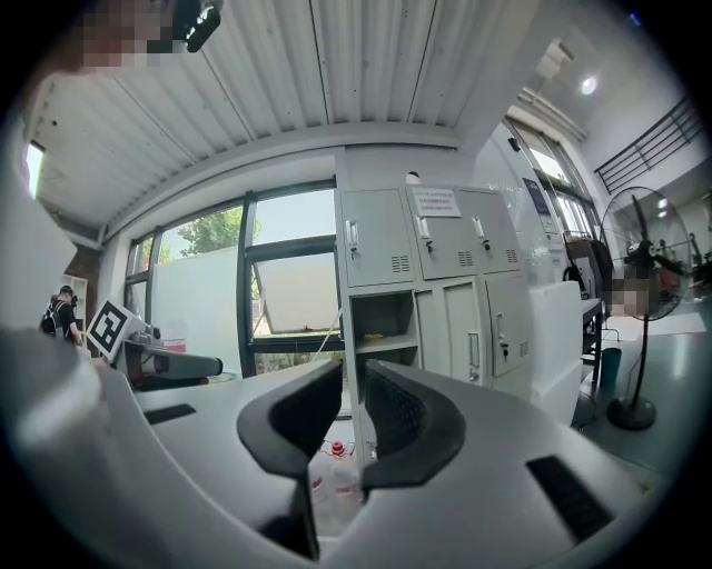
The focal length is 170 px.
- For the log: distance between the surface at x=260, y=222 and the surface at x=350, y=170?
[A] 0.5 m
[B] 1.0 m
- B
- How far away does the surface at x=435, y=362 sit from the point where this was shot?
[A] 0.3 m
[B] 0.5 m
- B
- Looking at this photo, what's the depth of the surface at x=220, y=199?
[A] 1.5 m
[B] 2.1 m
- A
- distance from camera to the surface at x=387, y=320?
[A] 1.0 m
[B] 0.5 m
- A
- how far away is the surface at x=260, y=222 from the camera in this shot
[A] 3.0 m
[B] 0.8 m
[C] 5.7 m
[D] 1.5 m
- D
